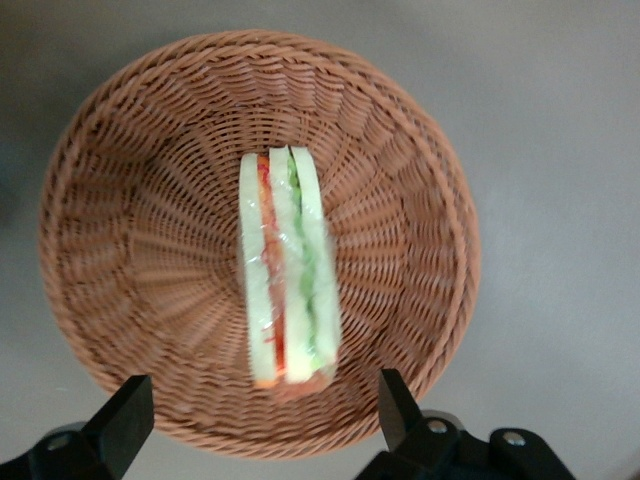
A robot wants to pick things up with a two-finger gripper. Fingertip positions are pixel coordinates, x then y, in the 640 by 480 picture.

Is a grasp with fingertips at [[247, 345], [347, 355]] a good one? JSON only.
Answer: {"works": true}

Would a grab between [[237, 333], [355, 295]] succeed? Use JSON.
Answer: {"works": true}

